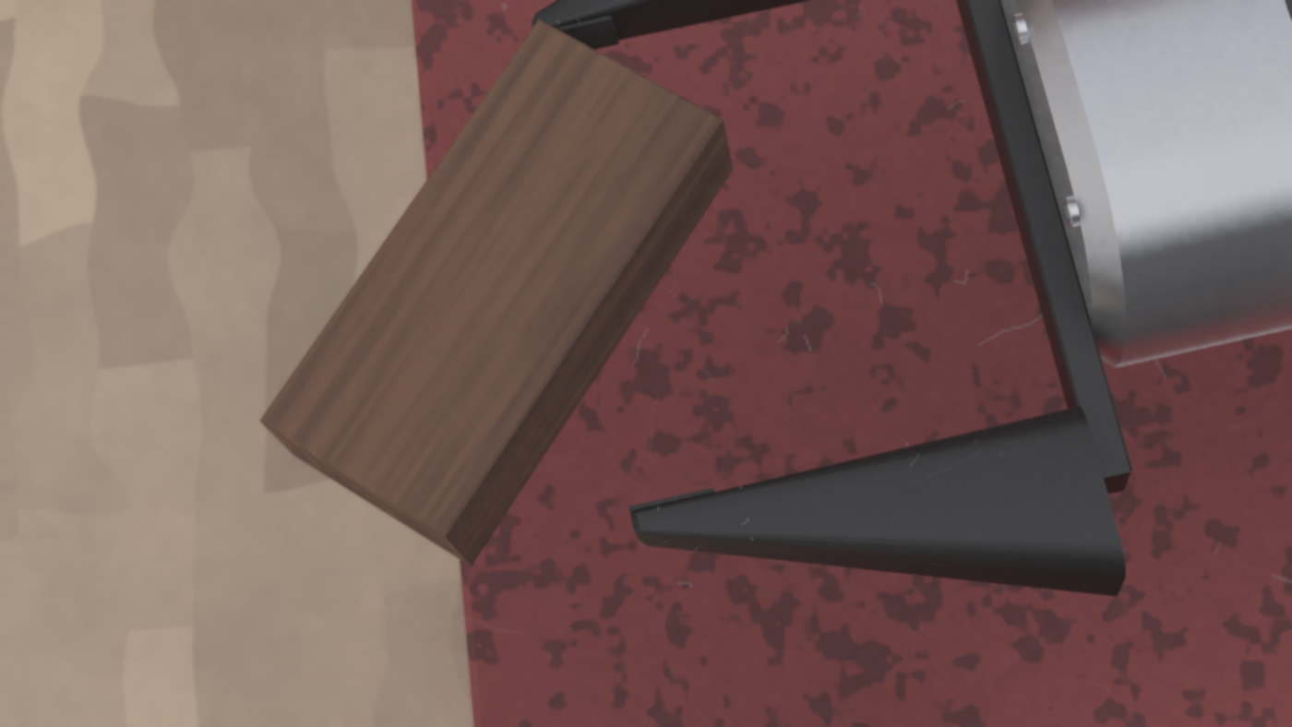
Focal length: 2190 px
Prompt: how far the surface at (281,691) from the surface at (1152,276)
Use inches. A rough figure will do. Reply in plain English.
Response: Between the surface at (281,691) and the surface at (1152,276), the distance is 35 inches.

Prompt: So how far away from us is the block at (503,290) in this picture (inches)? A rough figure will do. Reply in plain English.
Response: The distance from the camera to the block at (503,290) is 15 inches.

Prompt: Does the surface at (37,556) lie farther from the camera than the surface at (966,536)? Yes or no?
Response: yes

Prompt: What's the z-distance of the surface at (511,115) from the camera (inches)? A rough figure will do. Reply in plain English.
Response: The surface at (511,115) is at a depth of 15 inches.

